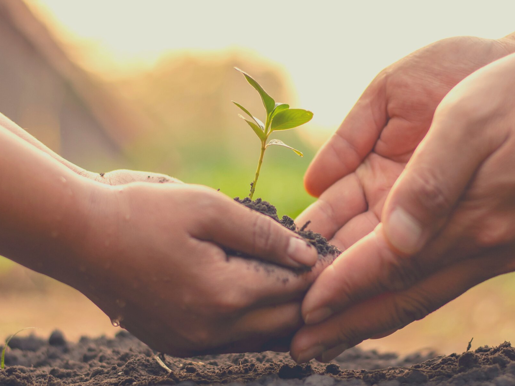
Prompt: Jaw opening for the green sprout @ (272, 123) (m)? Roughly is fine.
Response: 0.03 m.

